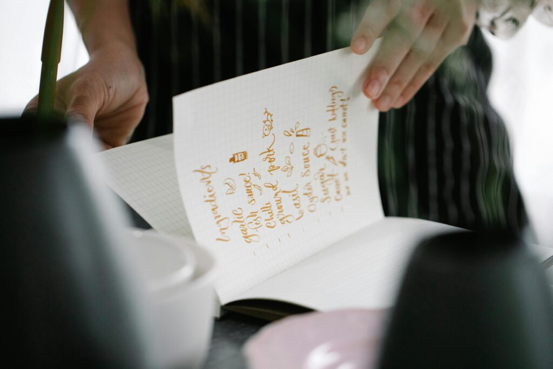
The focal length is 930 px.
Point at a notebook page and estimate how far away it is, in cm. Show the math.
Position in the image: (277, 165)
Endpoints: (217, 292), (350, 52)
Size in pixels = sqrt((350 - 217)**2 + (292 - 52)**2) = 274 px
True size ~ 19.0 cm
Depth = focal length * true size / size in pixels = 930 * 19.0 / 274 = 64.5 cm
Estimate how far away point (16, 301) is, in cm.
37.3
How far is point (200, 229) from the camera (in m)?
0.598
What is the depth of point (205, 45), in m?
0.924
